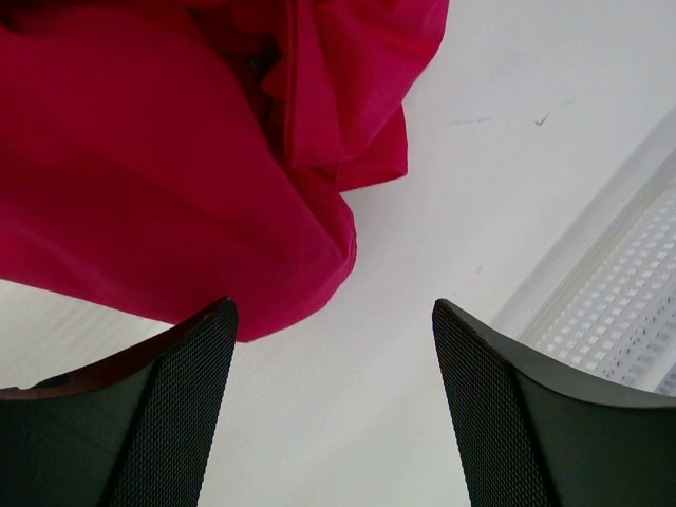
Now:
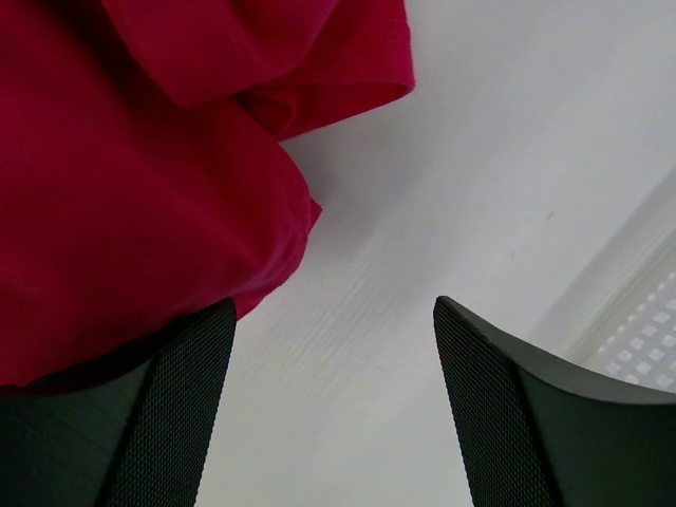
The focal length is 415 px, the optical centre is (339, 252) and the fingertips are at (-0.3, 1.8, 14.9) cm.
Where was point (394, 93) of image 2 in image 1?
[392, 178]
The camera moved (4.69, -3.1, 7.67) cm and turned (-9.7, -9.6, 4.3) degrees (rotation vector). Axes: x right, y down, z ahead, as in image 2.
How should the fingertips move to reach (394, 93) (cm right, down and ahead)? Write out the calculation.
In image 1: (392, 178)
Lens distortion: small
Corrected for the turn = (392, 178) rotated by (9.7, 9.6, -4.3) degrees = (460, 91)
Parallax in x = 460 - 394 = 66 px
Pixels from centre = 460 - 339 = 121 px
Depth = (focal length * move right - pixels from centre * move ahead) / parallax = (415 * 4.69 - 121 * 7.67) / 66 = (1946.35 - 928.07) / 66 = 1018.28 / 66 = 15.4 cm
Right of the camera = (x - centre x) * depth / focal length = (394 - 339) * 15.4 / 415 = 2.0 cm
Down from the camera = (y - centre y) * depth / focal length = (93 - 252) * 15.4 / 415 = -5.9 cm
Offset = (right, down, depth) - fingertips = (2.0, -5.9, 15.4) - (-0.3, 1.8, 14.9) = (2.3, -7.7, 0.5) cm
If I closed now, would that point be between the fingertips? no
